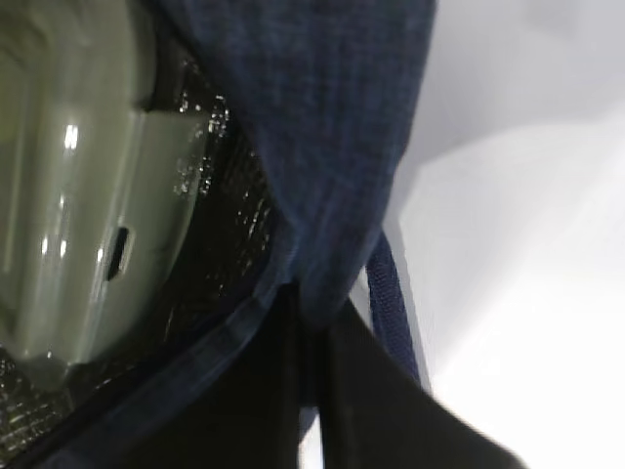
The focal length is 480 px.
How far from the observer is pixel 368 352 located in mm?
87

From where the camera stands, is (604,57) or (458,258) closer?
(604,57)

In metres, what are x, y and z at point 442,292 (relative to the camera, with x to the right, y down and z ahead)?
(0.044, 0.026, 0.165)

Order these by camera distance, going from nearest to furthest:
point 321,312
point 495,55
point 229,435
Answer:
1. point 229,435
2. point 321,312
3. point 495,55

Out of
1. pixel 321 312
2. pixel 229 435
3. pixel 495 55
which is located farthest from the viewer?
pixel 495 55

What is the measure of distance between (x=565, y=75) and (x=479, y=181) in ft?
0.121

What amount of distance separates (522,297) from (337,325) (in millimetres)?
84

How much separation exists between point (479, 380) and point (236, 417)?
0.409 ft

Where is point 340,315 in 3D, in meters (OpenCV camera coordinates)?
(0.005, 0.021, 0.101)

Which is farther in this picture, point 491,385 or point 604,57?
point 491,385

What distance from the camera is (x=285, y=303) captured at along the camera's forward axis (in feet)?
0.352

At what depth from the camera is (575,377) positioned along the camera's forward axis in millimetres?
152

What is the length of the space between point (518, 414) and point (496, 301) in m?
0.042

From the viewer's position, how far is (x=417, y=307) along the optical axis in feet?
0.559

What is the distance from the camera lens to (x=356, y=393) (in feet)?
0.242

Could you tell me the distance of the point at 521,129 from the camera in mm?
140

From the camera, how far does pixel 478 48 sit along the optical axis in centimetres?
14.0

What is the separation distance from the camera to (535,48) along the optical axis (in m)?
0.133

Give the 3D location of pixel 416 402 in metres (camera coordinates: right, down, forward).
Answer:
(0.015, 0.027, 0.072)

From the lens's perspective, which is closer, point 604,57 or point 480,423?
point 604,57

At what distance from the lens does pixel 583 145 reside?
0.440ft

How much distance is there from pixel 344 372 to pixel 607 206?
0.325 ft
